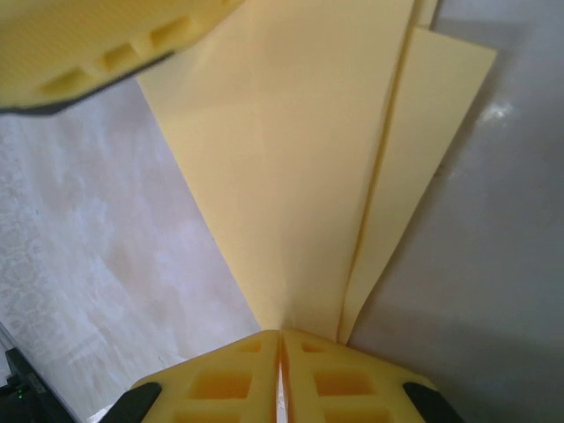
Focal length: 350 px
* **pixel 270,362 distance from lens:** 71 mm
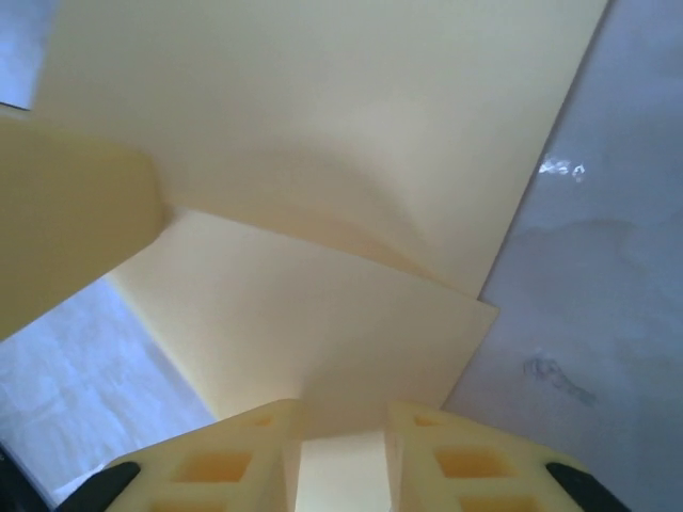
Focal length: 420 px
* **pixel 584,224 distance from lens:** 71 mm
